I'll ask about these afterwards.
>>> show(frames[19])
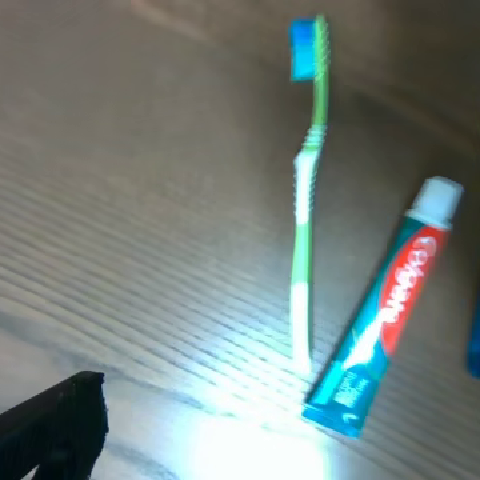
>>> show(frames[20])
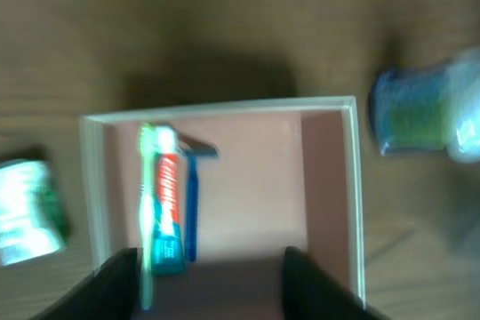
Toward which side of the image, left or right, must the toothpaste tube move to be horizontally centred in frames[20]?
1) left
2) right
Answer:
2
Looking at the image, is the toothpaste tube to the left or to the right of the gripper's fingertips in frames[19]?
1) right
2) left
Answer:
1
